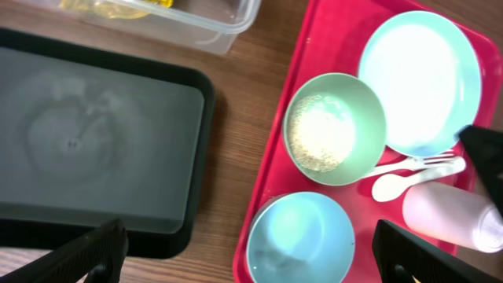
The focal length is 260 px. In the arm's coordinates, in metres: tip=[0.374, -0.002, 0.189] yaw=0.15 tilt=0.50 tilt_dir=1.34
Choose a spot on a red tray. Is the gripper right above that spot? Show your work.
Red tray: at (341, 20)
Spot straight below the gripper: (216, 172)
Gap right in the image ≈ 0.154 m
Gap up in the image ≈ 0.188 m
Image right, in the arm's axes = (cos(yaw), sin(yaw)) = (cos(0.15), sin(0.15)) = (0.989, 0.149)
Image up, in the arm's axes = (-sin(yaw), cos(yaw)) = (-0.149, 0.989)
Move = gap right × image right + gap up × image up = 0.154 × (0.989, 0.149) + 0.188 × (-0.149, 0.989) = (0.124, 0.209) m
Goal = tip + move = (0.374, -0.002) + (0.124, 0.209) = (0.498, 0.207) m
Distance to move = √(0.124² + 0.209²) = 0.243 m
Lined up (within 0.02 m)? 0.243 ≥ 0.02, so no
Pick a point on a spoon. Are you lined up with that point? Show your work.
Spoon: at (391, 184)
Spot straight below the gripper: (216, 172)
Gap right in the image ≈ 0.225 m
Gap up in the image ≈ -0.019 m
Image right, in the arm's axes = (cos(yaw), sin(yaw)) = (cos(0.15), sin(0.15)) = (0.989, 0.149)
Image up, in the arm's axes = (-sin(yaw), cos(yaw)) = (-0.149, 0.989)
Move = gap right × image right + gap up × image up = 0.225 × (0.989, 0.149) + (-0.019) × (-0.149, 0.989) = (0.225, 0.015) m
Goal = tip + move = (0.374, -0.002) + (0.225, 0.015) = (0.599, 0.013) m
Distance to move = √(0.225² + 0.015²) = 0.225 m
Lined up (within 0.02 m)? 0.225 ≥ 0.02, so no
